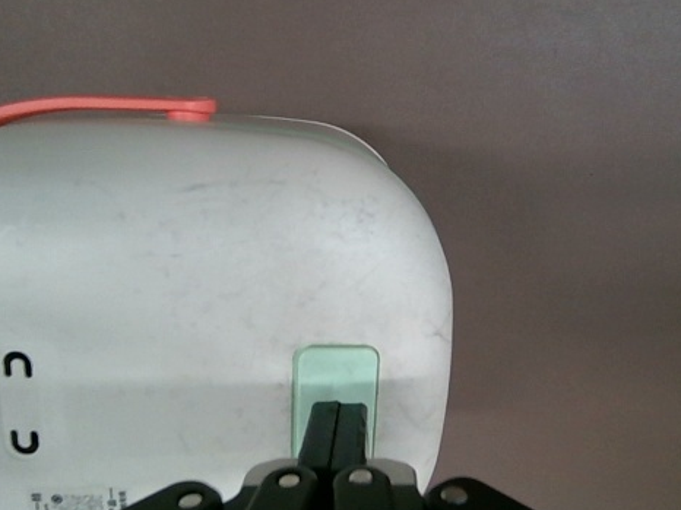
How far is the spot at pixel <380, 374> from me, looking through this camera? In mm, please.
approx. 166mm
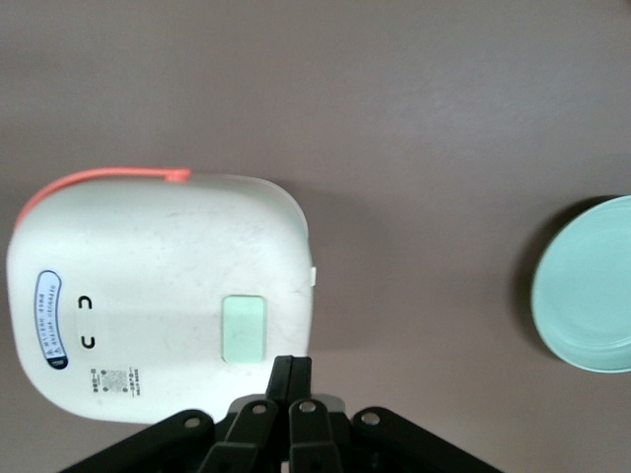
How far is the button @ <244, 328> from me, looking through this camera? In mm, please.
approx. 217mm
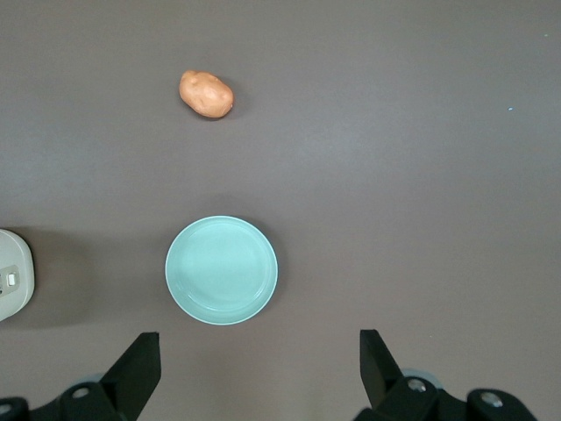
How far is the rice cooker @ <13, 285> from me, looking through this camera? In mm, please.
approx. 547mm
